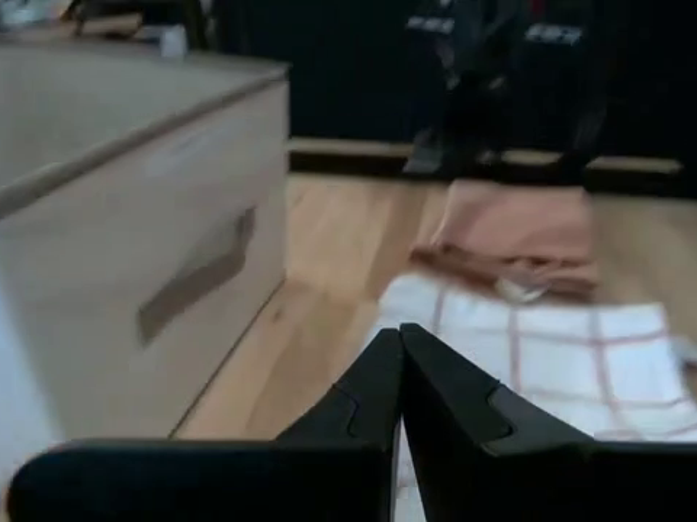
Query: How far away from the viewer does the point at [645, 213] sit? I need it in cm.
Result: The point at [645, 213] sits about 60.5 cm away.
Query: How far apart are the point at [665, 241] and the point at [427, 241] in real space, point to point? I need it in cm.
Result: The distance is about 28.4 cm.
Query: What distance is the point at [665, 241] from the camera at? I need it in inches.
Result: Maybe 21.2 in.
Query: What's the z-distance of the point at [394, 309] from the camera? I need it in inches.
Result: Estimated at 15.9 in.
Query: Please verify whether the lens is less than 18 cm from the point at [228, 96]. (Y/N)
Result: N
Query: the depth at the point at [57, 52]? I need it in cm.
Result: About 44.8 cm from the camera.
